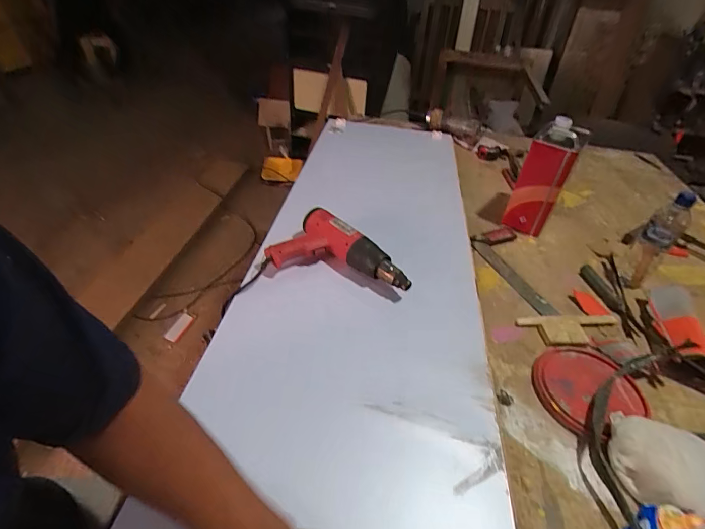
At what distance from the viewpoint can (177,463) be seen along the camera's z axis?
0.380m

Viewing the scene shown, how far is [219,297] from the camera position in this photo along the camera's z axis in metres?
2.024

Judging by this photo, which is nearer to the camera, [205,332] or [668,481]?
[668,481]

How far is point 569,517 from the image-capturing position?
0.505m

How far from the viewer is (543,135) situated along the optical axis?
0.921 metres

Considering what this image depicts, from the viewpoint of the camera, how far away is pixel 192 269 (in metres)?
2.146

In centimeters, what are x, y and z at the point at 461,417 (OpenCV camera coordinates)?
(16.2, 22.8, 56.9)

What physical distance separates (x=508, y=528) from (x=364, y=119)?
1.458 metres

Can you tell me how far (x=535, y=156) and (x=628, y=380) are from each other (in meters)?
0.520

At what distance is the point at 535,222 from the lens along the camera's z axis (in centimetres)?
100.1

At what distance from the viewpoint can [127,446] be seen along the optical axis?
1.194 ft

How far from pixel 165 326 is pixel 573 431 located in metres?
1.739

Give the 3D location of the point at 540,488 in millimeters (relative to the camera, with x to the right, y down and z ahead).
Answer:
(260, 310, 530)

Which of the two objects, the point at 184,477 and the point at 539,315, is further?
the point at 539,315

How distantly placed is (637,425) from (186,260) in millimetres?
2111

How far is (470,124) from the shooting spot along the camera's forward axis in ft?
4.891

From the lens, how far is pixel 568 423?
60.2cm

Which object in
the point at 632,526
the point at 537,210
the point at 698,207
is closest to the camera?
the point at 632,526

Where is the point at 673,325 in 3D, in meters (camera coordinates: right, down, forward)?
(0.622, 0.119, 0.744)

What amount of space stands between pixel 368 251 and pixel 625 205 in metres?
0.904

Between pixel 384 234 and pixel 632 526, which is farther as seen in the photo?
pixel 384 234

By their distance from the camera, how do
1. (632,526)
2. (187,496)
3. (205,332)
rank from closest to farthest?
(187,496) → (632,526) → (205,332)

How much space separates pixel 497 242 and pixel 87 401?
907 mm
